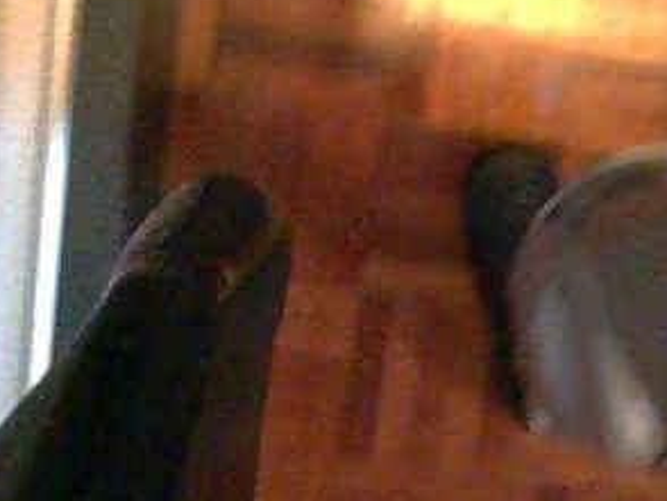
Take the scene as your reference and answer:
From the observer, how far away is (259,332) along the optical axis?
0.090 m

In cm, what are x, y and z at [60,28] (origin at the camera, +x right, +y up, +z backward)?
(-13.9, 11.3, -47.5)

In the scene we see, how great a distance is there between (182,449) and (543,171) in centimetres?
55.1

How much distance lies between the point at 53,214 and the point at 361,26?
0.228m

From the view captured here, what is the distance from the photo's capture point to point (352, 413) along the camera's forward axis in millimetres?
653

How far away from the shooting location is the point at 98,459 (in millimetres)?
64

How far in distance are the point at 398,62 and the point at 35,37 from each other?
0.231 m

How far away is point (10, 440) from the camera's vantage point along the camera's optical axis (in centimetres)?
6.7

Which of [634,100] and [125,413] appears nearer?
[125,413]

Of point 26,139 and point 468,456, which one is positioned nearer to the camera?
point 26,139

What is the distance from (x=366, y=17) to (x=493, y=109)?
104 mm

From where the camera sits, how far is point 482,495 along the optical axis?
0.660 meters

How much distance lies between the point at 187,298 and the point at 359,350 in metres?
0.571

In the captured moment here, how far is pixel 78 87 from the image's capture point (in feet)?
1.614

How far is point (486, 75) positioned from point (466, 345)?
186 millimetres

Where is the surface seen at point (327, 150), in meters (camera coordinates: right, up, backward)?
(-0.004, 0.067, -0.616)

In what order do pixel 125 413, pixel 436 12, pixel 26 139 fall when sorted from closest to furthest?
pixel 125 413 → pixel 26 139 → pixel 436 12

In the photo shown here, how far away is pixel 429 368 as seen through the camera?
0.640m

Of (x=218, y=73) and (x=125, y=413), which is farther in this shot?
(x=218, y=73)

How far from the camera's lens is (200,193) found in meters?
0.092

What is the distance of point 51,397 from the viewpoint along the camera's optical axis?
6.8cm

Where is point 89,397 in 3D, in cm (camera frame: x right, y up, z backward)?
(-1.7, -1.0, -6.7)

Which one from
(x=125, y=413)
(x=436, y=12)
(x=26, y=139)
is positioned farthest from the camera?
(x=436, y=12)
